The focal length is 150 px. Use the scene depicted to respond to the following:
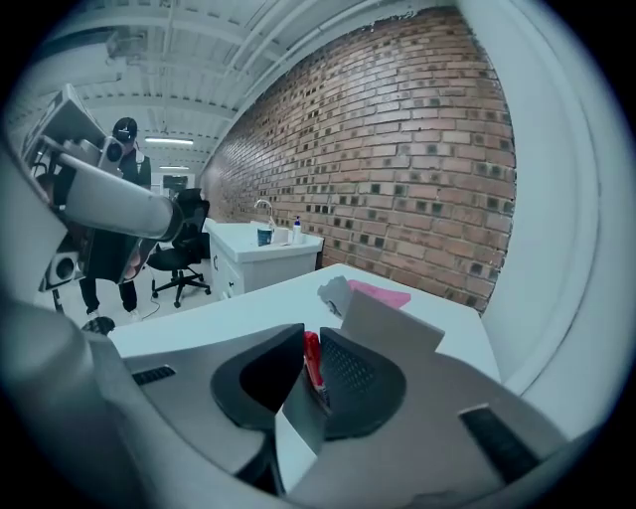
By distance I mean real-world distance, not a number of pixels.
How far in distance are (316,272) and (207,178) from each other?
5.328 meters

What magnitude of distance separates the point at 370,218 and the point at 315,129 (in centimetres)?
71.6

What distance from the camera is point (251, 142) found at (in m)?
1.480

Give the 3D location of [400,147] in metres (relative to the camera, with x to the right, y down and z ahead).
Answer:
(0.378, -0.460, 0.526)

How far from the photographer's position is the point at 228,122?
243.9cm

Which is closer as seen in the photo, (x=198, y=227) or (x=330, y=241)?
(x=330, y=241)

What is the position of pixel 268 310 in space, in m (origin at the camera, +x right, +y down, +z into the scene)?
(-0.106, 0.136, 0.328)

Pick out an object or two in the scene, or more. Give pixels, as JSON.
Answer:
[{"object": "pen", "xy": [310, 363]}, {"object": "holder", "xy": [389, 321]}]

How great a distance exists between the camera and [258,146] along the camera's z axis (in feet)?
4.491

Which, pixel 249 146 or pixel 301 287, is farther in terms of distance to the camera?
pixel 249 146

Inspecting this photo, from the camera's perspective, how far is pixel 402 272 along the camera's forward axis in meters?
0.600

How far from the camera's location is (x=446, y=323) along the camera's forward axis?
0.309m

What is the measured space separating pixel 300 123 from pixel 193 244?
1587mm

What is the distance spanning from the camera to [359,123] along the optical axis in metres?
0.631

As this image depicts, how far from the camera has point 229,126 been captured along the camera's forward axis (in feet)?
7.251

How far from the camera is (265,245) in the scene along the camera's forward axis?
746 millimetres

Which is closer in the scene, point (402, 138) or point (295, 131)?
point (402, 138)

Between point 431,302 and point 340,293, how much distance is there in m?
0.334
